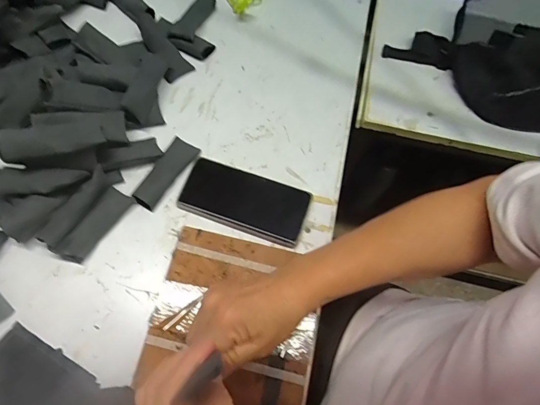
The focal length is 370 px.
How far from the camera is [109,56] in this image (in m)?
0.518

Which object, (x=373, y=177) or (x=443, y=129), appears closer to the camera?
(x=443, y=129)

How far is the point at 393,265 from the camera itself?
0.334m

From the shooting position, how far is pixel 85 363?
393 millimetres

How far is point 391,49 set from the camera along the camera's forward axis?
1.928 feet

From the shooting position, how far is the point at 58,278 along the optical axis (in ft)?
1.401

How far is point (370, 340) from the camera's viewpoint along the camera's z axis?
0.419 meters

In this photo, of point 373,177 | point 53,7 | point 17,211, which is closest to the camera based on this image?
point 17,211

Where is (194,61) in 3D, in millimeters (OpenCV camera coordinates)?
(-114, -213, 560)

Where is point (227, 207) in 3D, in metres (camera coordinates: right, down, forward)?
(-0.055, 0.007, 0.469)

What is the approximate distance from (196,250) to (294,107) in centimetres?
25.0

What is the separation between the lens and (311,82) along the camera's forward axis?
55.5 centimetres

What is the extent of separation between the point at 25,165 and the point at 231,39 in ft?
1.143

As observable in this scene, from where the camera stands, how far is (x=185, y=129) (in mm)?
519

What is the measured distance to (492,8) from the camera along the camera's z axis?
56.5 centimetres

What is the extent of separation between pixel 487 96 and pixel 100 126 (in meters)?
0.525

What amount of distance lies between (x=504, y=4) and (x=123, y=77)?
1.825 feet

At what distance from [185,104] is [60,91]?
0.168 m

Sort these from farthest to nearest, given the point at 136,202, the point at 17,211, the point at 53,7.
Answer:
the point at 53,7, the point at 136,202, the point at 17,211

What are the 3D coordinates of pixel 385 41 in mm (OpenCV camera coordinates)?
(179, -250, 592)

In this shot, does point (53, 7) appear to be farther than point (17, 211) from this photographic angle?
Yes

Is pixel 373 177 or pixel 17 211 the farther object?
pixel 373 177

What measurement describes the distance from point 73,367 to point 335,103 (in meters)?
0.469
